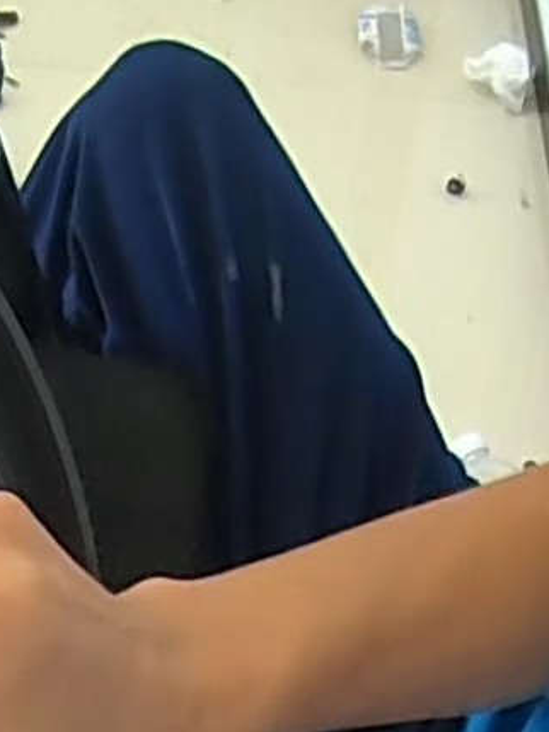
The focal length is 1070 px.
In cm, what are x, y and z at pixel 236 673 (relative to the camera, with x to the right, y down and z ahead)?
(-1.0, 7.9, 27.7)

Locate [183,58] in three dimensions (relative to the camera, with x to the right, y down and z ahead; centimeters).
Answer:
(-4.7, -16.0, 55.5)

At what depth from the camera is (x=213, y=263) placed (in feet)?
1.625

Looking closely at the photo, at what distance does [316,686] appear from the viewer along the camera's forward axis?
30.2 centimetres

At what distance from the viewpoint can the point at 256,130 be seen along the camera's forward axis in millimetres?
545

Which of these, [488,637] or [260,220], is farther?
[260,220]

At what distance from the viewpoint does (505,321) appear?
3.719 ft

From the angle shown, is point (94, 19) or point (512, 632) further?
point (94, 19)

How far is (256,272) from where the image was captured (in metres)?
0.497

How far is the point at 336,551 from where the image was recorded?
34.2 centimetres

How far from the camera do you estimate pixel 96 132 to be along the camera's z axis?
533 millimetres

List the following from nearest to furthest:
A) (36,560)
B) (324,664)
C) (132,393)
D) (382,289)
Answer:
(36,560) → (324,664) → (132,393) → (382,289)

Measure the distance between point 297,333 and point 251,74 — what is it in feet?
3.141

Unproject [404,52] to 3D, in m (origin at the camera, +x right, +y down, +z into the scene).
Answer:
(0.170, -0.409, 1.377)

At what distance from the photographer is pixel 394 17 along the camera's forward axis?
140.0 cm

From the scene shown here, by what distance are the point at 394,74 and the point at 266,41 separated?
174mm

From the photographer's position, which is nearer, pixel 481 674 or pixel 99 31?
pixel 481 674

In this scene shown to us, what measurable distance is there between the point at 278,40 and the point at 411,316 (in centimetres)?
45.9

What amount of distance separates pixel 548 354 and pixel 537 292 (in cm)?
7.4

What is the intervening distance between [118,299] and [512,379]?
65.9cm

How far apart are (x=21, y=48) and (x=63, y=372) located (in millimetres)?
1008

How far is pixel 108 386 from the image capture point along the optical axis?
0.488 metres

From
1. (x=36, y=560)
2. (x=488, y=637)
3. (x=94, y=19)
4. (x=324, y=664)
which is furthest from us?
(x=94, y=19)
